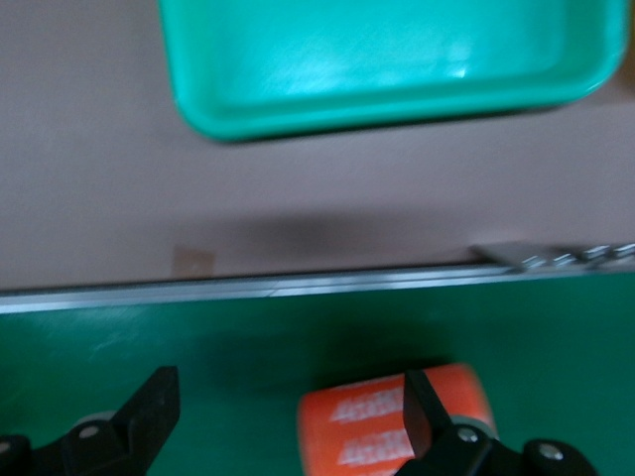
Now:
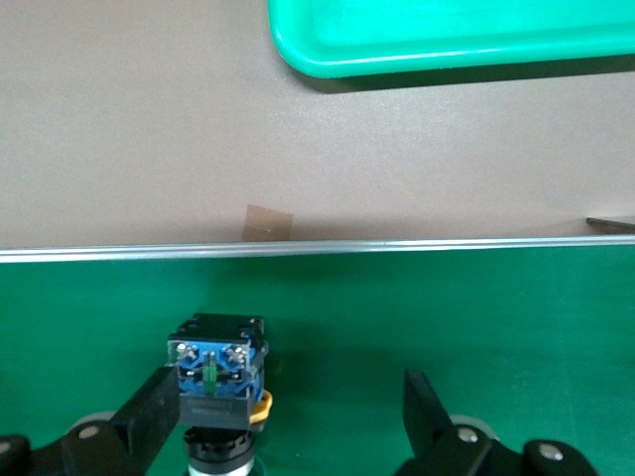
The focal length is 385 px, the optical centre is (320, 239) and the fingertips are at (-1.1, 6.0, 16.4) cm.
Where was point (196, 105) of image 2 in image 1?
[120, 160]
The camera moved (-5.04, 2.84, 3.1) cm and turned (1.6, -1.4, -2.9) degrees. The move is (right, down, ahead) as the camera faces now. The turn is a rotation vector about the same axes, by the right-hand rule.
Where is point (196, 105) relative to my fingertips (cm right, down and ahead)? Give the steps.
Match in image 1: (120, 160)
Lens distortion: small
Without the rotation = (120, 160) rotated by (-1.6, 1.4, 2.9) degrees = (137, 162)
Parallax in x = 137 - 196 = -59 px
Pixels from centre = 137 - 320 = -183 px
Depth = (focal length · move right - pixels from centre · move ahead) / parallax = (385 · (-5.04) - (-183) · 3.1) / (-59) = (-1940.4 - (-567.3)) / (-59) = -1373.1 / (-59) = 23.3 cm
Right of the camera = (x - centre x) · depth / focal length = (196 - 320) · 23.3 / 385 = -7.5 cm
Down from the camera = (y - centre y) · depth / focal length = (105 - 239) · 23.3 / 385 = -8.1 cm
Offset = (right, down, depth) - fingertips = (-7.5, -8.1, 23.3) - (-1.1, 6.0, 16.4) = (-6.4, -14.1, 6.9) cm
Would the fingertips close on that exact spot? no
